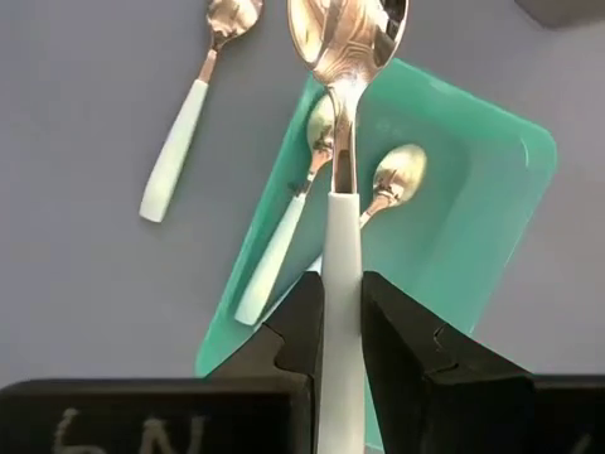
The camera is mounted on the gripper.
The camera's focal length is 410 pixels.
The picture puts the point at x=393, y=276 at a depth of 27 cm.
The direct distance between the point at x=393, y=276 and the point at x=501, y=434 works out to 23 cm.
Along the camera's viewing axis, the point at x=506, y=197 is 26 cm out.
Relative to the camera, the point at x=188, y=291 sits at a depth of 27 cm.
The estimated distance from the point at x=416, y=52 to the point at x=586, y=274 is 19 cm.
The camera's distance to the point at x=416, y=52 comes out to 25 cm.
The point at x=96, y=187 is at a depth of 25 cm.
The depth of the point at x=501, y=434 is 5 cm.
